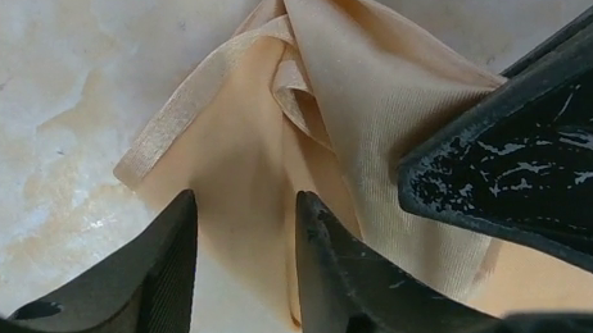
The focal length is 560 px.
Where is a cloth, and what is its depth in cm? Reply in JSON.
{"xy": [330, 83], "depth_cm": 13.1}
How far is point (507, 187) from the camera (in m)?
0.10
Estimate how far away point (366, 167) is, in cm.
12.8
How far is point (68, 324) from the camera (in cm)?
6.5
